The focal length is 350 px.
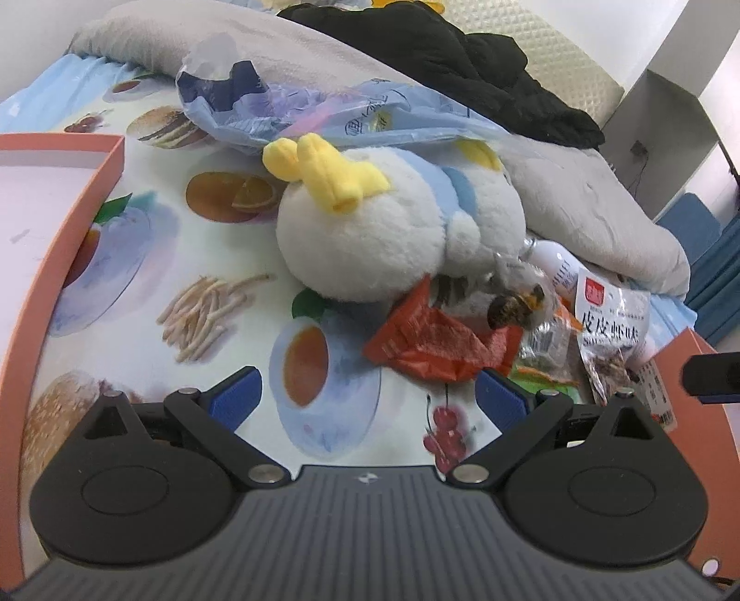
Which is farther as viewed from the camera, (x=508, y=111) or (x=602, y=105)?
(x=602, y=105)

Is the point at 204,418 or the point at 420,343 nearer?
the point at 204,418

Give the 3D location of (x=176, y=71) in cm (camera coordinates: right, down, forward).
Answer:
(-24.3, -27.6, 32.2)

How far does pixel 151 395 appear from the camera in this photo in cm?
14.3

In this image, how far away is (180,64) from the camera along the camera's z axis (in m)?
0.315

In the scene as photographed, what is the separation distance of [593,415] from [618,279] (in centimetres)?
61.4

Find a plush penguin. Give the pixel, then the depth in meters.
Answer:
[370, 230], 0.173 meters

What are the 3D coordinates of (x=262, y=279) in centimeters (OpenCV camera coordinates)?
(-7.0, -0.7, 21.9)

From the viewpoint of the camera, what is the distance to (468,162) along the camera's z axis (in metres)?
0.248

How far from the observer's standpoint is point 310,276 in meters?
0.198

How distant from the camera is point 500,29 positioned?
1255 millimetres

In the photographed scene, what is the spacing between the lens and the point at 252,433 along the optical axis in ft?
0.513

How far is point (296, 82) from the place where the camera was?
0.331 m

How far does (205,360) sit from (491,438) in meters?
0.192

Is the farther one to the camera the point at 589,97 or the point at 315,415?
the point at 589,97

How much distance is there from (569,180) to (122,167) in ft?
2.009

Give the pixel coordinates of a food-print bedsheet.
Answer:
(223, 258)

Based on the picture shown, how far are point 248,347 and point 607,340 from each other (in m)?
0.347

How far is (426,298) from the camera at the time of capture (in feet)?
0.681
